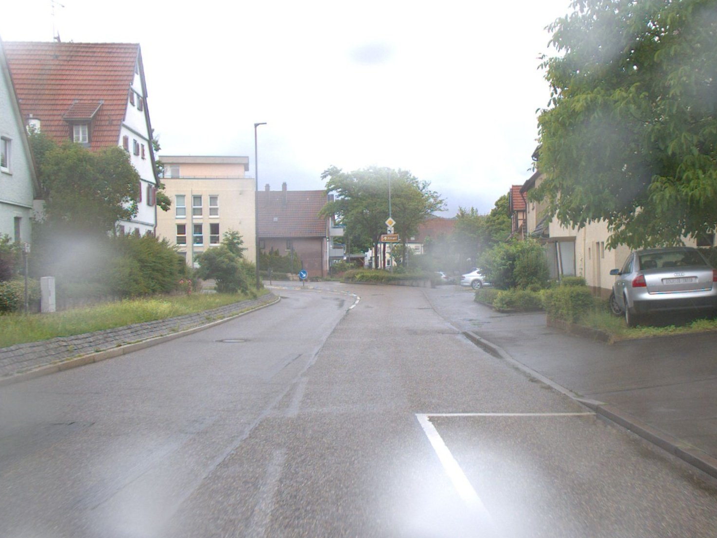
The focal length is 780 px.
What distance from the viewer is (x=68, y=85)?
41.8 meters

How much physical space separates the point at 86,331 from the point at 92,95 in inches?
1195

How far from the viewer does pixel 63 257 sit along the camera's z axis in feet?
93.2

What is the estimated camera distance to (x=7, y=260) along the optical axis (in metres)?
22.1

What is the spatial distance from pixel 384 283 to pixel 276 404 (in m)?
50.5

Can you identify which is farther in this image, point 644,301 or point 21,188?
point 21,188

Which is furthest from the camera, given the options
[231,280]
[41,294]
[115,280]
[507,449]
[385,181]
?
[385,181]

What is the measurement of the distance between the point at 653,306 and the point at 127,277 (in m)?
21.1

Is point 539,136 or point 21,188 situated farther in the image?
point 21,188

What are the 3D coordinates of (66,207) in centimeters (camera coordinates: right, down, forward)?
(-1014, -205, 2808)

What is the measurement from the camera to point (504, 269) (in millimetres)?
28897

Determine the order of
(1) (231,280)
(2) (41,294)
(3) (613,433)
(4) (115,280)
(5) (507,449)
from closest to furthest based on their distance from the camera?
(5) (507,449) → (3) (613,433) → (2) (41,294) → (4) (115,280) → (1) (231,280)

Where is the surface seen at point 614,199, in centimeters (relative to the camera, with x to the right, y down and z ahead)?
(591, -154, 1777)

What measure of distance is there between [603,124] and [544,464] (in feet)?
37.2

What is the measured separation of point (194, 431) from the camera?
25.2 ft

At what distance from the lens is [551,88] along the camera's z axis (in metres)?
17.1

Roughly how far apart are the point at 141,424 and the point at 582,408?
4.75 metres

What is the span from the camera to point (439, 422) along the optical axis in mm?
7967

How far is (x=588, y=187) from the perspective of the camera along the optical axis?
17.1 m

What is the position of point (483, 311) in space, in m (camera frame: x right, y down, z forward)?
(4.27, 1.37, 26.46)

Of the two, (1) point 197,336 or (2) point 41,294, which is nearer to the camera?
(1) point 197,336

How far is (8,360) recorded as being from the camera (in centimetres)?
1095

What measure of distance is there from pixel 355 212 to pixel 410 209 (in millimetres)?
5425
